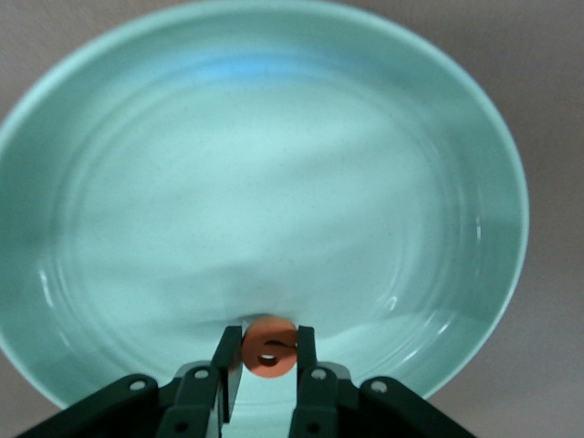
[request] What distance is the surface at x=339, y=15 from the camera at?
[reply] I'd say 92 millimetres.
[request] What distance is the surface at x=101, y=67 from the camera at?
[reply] I'd say 93 millimetres.
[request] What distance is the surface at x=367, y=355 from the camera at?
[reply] I'd say 179 millimetres.
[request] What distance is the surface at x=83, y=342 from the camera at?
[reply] I'd say 146 millimetres.
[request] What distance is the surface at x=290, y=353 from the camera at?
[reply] I'd say 153 millimetres.
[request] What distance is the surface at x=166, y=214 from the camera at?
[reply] I'd say 134 millimetres.
